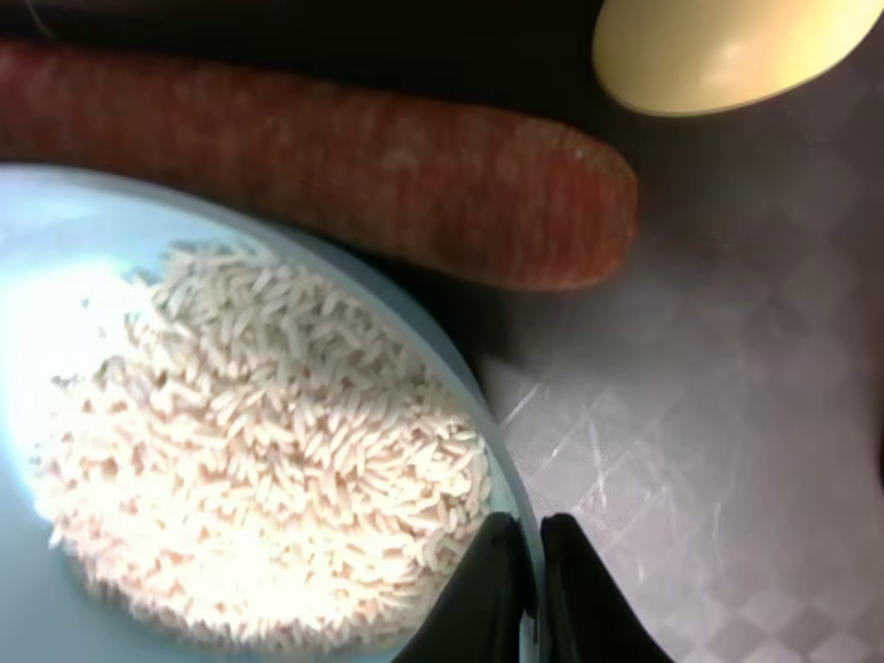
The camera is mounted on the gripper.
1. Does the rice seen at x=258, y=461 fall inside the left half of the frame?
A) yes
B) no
A) yes
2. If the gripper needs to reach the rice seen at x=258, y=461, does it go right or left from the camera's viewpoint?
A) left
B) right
A) left
